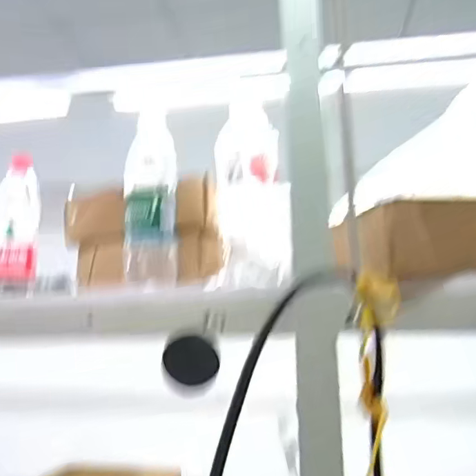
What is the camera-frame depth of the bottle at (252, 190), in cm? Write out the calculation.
Opposite edges: (246, 97), (261, 285)
Physical size parallel to the image plane ~ 21.4 cm
Size in pixels = sqrt((261 - 246)**2 + (285 - 97)**2) = 189 px
Focal length ~ 490 px
Depth = focal length * physical size / size in pixels = 490 * 21.4 / 189 = 55.5 cm
